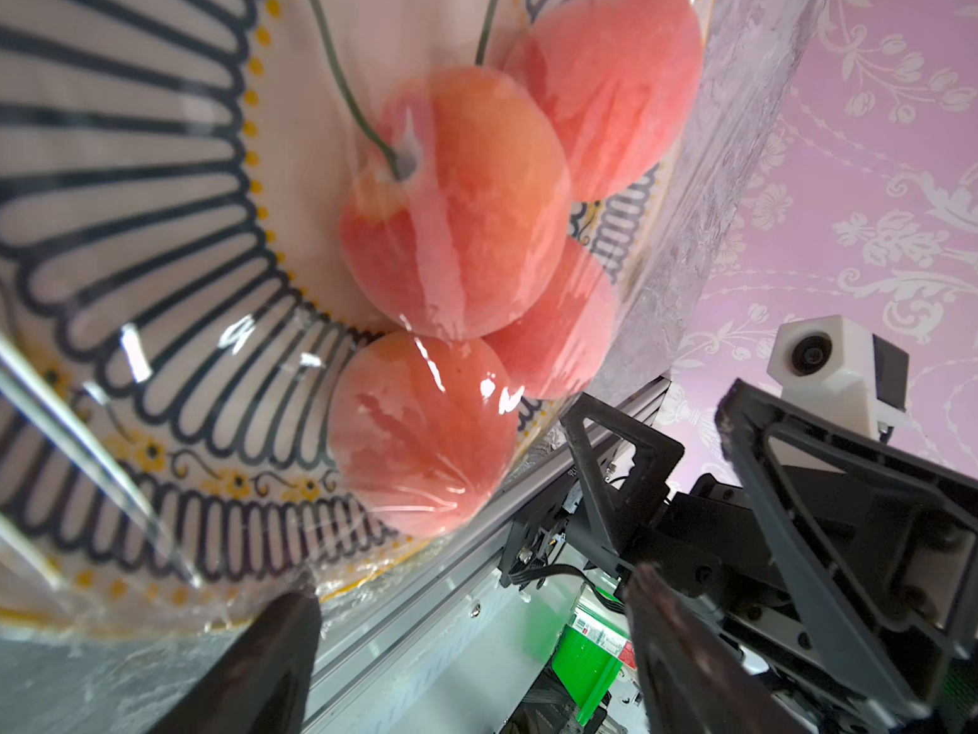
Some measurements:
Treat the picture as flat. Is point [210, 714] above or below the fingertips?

below

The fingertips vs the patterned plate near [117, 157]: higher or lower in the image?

lower

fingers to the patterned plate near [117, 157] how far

9.9 cm

